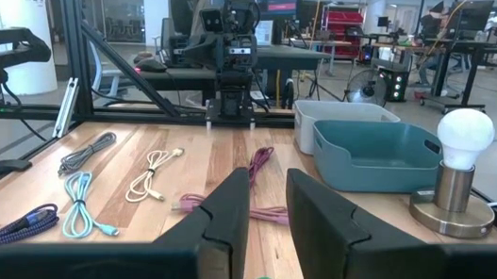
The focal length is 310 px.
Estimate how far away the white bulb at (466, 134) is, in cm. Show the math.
Real size ~ 7.4 cm
Edges: (461, 108), (473, 166)
Size in the image = sqrt((473 - 461)**2 + (166 - 108)**2) = 59 px
Distance = focal length * real size / size in the image = 310 * 7.4 / 59 = 38.9 cm
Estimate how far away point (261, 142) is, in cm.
67.0
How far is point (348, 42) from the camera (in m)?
4.636
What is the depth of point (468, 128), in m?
0.370
